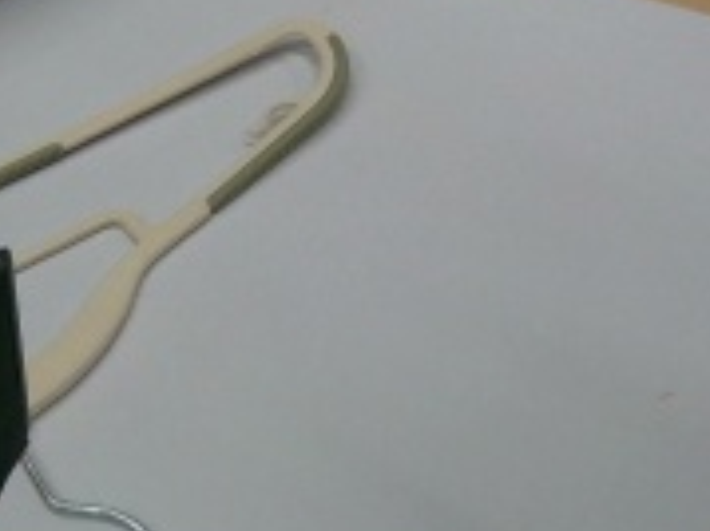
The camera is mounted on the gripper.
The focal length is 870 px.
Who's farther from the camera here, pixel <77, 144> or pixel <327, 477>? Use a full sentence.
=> Depth comparison of pixel <77, 144> and pixel <327, 477>: the farther is pixel <77, 144>.
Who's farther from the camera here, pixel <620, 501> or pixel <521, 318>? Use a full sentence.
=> Depth comparison of pixel <620, 501> and pixel <521, 318>: the farther is pixel <521, 318>.
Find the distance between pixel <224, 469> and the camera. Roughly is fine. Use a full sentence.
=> Looking through the camera, pixel <224, 469> is about 24 centimetres away.
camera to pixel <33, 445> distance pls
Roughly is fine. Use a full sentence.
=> The estimated depth of pixel <33, 445> from the camera is 25 centimetres.
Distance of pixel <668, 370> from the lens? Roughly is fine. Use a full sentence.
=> The distance from the camera to pixel <668, 370> is 26 centimetres.
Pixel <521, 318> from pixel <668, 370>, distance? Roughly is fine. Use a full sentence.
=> The direct distance between pixel <521, 318> and pixel <668, 370> works out to 5 centimetres.
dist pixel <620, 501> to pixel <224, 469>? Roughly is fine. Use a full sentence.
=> The straight-line distance between pixel <620, 501> and pixel <224, 469> is 11 centimetres.
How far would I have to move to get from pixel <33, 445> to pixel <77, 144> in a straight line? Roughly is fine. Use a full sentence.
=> Pixel <33, 445> and pixel <77, 144> sit about 15 centimetres from each other.
